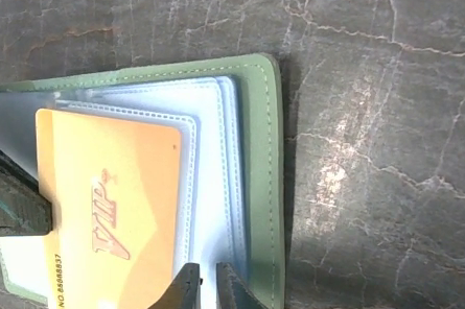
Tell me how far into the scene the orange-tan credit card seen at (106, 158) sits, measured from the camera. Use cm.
15.7 cm.
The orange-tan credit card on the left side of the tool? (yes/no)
Yes.
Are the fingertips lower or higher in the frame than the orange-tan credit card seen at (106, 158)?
Lower.
